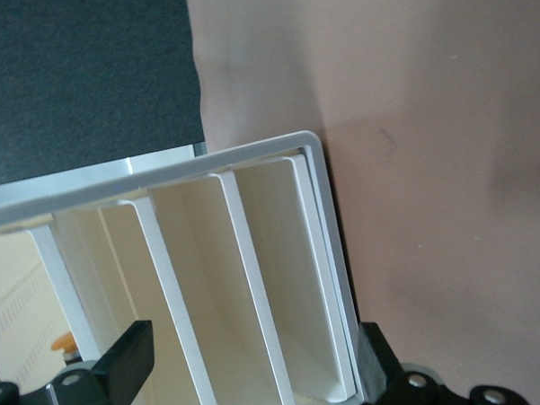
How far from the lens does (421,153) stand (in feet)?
0.686

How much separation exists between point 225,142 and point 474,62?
1.499 feet

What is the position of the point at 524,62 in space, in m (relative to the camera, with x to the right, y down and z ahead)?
(0.108, -0.059, 0.145)

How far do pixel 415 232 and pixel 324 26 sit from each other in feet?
0.545

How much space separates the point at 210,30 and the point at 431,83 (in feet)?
1.317

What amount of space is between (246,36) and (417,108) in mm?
260

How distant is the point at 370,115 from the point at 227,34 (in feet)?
0.942

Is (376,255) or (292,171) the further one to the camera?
(292,171)

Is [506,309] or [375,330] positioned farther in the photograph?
[506,309]

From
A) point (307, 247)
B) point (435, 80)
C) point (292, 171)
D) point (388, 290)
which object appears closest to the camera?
point (435, 80)

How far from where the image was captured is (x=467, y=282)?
0.202 m

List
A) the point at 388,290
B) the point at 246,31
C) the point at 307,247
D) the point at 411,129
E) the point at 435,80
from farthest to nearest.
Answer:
the point at 246,31 → the point at 307,247 → the point at 388,290 → the point at 411,129 → the point at 435,80

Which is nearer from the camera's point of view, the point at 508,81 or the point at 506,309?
the point at 508,81

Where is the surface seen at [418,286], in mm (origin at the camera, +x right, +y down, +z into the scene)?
(105, 60, 243)

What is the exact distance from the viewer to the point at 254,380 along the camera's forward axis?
1.328 ft

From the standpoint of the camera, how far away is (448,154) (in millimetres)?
192

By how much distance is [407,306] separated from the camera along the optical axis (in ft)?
0.855

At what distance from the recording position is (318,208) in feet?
1.034

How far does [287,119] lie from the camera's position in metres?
0.361

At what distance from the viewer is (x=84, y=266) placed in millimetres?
296

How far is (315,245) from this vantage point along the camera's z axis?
31.8cm

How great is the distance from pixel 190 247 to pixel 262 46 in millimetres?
355

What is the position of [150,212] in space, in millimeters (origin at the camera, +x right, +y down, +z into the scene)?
(-87, 7, 256)
